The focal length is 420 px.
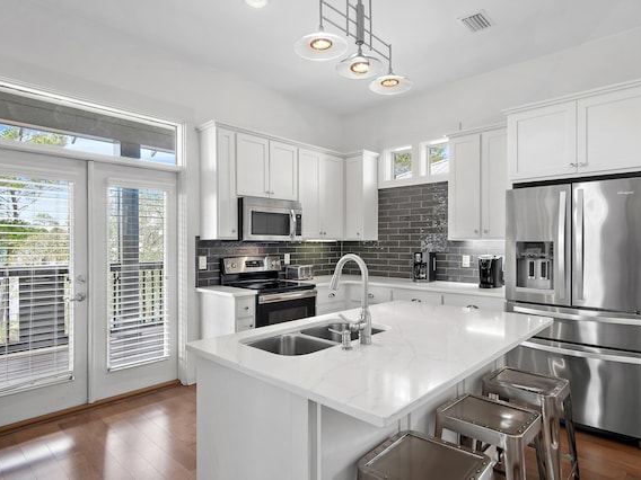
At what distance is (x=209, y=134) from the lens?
3958 millimetres

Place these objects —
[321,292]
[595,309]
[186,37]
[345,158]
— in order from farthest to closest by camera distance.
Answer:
[345,158] > [321,292] > [186,37] > [595,309]

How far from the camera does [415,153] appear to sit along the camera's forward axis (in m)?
4.89

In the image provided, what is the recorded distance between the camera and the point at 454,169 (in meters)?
4.18

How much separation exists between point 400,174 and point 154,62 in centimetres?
295

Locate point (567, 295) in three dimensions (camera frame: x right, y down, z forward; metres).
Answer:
(1.77, 0.40, 3.01)

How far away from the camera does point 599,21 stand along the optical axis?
3322 mm

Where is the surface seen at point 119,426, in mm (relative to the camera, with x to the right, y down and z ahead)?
(-1489, 1380, 3088)

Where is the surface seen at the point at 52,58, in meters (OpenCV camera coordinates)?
(-2.04, -1.39, 3.18)

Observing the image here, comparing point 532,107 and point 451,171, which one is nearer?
point 532,107

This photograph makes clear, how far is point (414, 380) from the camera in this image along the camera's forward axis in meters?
1.40

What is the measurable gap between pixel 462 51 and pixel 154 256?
3.40 meters

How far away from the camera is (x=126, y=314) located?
145 inches

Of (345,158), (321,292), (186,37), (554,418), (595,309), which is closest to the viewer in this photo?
(554,418)

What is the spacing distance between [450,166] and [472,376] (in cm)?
248

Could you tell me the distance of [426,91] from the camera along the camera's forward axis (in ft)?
15.6

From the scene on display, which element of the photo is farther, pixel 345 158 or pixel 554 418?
pixel 345 158

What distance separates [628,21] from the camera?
10.9ft

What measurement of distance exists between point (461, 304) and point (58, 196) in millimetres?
3487

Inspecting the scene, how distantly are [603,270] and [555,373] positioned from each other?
2.68ft

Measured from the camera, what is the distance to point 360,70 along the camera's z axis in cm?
219

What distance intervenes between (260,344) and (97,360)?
220 centimetres
